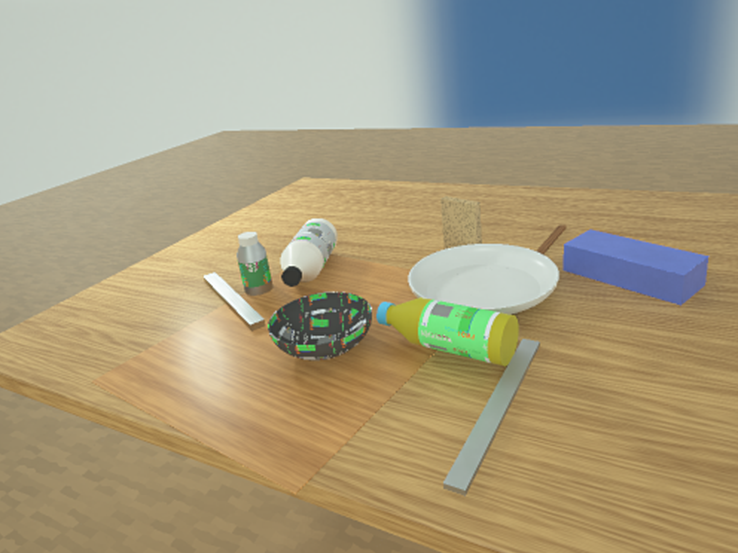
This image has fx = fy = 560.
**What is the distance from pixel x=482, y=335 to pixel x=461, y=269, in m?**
0.269 m

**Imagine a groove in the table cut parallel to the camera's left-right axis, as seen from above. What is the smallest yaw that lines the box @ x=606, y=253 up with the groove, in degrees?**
51°

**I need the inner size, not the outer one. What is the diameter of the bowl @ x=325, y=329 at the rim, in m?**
0.130 m

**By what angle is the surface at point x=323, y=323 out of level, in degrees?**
35°

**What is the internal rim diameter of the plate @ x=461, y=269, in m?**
0.211 m

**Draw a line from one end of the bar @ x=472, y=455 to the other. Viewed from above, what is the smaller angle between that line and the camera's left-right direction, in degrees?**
60°

